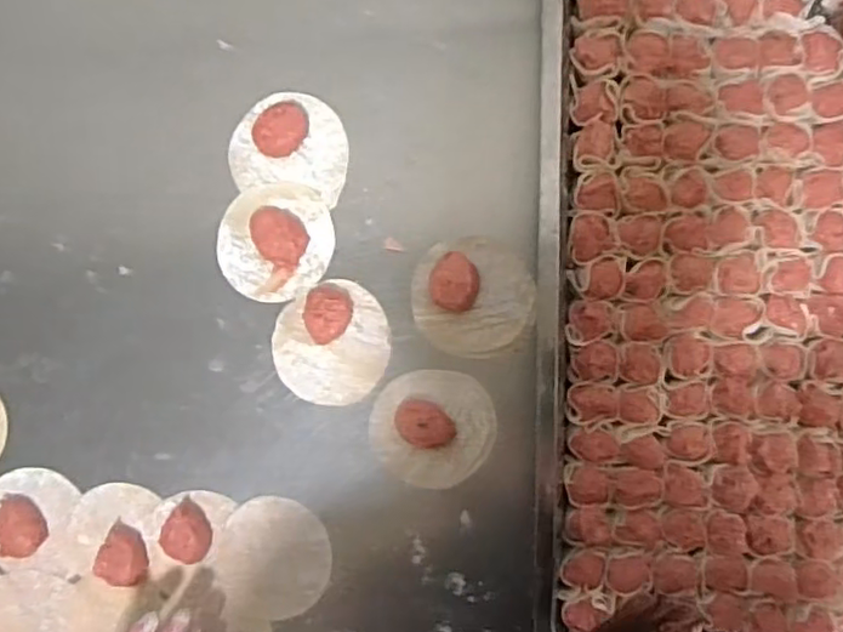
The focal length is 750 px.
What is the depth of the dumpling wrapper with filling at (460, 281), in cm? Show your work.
Endpoints: (411, 296), (536, 296)
Physical span ~ 8.6 cm
Apparent span = 536 - 411 = 125 px
Depth = focal length * physical span / apparent span = 750 * 8.6 / 125 = 51.6 cm
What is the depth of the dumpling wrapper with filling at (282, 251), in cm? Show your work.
Endpoints: (216, 243), (335, 243)
Physical span ~ 8.3 cm
Apparent span = 335 - 216 = 119 px
Depth = focal length * physical span / apparent span = 750 * 8.3 / 119 = 52.3 cm
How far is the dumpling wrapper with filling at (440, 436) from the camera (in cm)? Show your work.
Endpoints: (368, 429), (497, 429)
Physical span ~ 9.0 cm
Apparent span = 497 - 368 = 129 px
Depth = focal length * physical span / apparent span = 750 * 9.0 / 129 = 52.3 cm
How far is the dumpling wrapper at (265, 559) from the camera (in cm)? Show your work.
Endpoints: (272, 496), (272, 622)
Physical span ~ 9.1 cm
Apparent span = 622 - 496 = 126 px
Depth = focal length * physical span / apparent span = 750 * 9.1 / 126 = 54.2 cm
